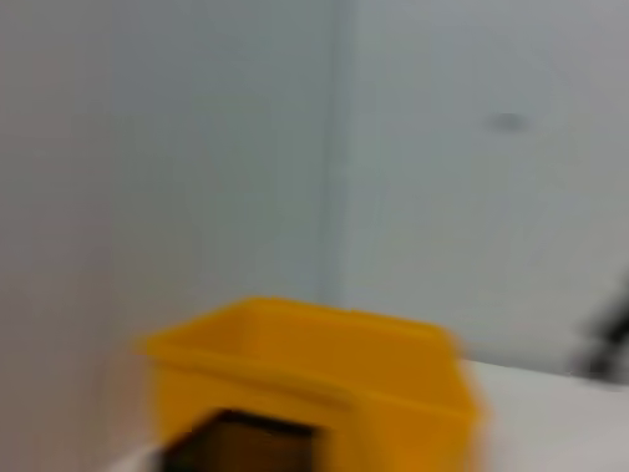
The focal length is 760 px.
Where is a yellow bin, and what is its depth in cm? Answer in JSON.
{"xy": [375, 379], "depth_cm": 60.0}
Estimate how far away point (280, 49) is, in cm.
75.0
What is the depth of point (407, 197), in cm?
87.1
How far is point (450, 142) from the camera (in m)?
0.841
